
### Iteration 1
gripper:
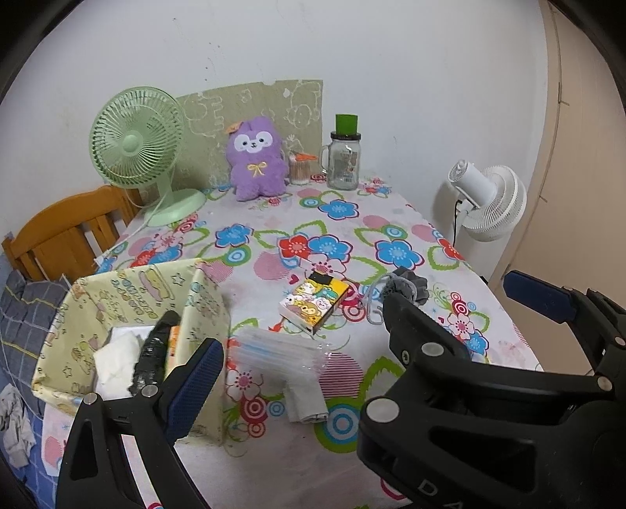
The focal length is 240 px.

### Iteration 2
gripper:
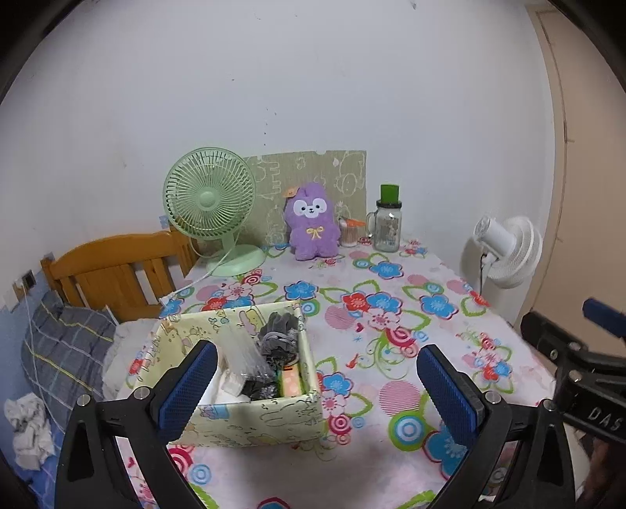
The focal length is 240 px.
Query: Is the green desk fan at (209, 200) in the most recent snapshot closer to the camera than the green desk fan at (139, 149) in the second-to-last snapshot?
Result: No
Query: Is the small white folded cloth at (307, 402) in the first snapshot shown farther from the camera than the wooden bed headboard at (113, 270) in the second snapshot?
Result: No
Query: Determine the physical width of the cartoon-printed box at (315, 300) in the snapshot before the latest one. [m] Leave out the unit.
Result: 0.052
